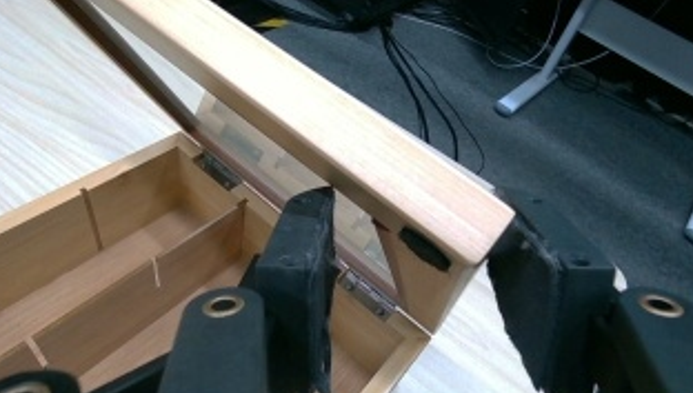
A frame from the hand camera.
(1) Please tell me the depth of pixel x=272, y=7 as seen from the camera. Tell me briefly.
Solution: Somewhere near 5.9 feet.
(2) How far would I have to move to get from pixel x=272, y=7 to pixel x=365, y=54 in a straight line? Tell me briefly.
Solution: 1.3 feet or so.
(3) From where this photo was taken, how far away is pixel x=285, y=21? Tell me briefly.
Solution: Roughly 6.0 feet from the viewpoint.
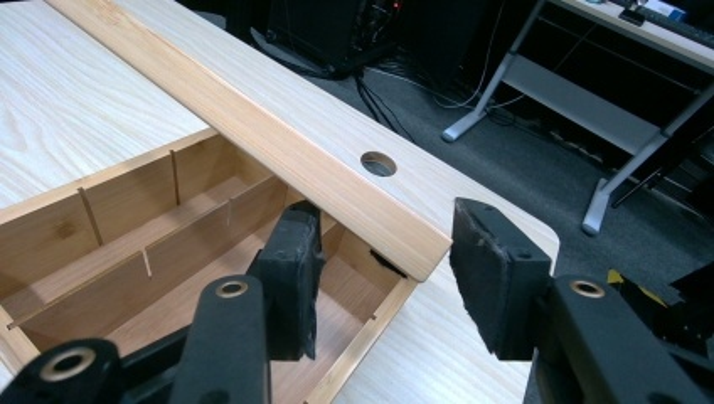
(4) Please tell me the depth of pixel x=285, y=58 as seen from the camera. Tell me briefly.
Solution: Somewhere near 6.1 feet.
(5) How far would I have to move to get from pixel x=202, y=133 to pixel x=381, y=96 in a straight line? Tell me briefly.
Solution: 5.6 feet or so.
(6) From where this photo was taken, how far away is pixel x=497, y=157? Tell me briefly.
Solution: Roughly 6.0 feet from the viewpoint.
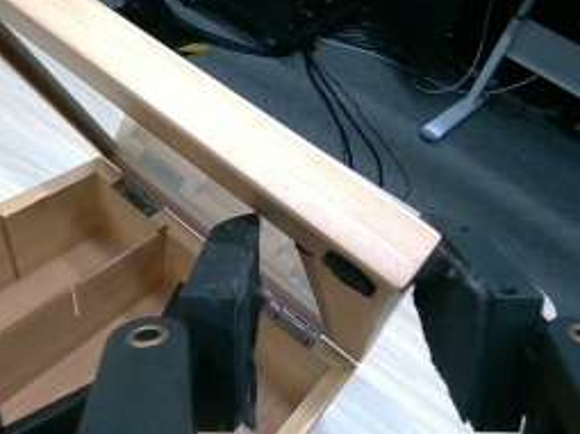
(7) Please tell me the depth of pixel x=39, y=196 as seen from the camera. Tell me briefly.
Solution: Somewhere near 1.0 feet.
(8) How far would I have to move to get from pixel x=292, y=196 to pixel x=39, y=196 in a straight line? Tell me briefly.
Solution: 0.9 feet or so.
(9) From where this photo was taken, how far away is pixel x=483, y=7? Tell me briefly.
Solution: Roughly 6.3 feet from the viewpoint.
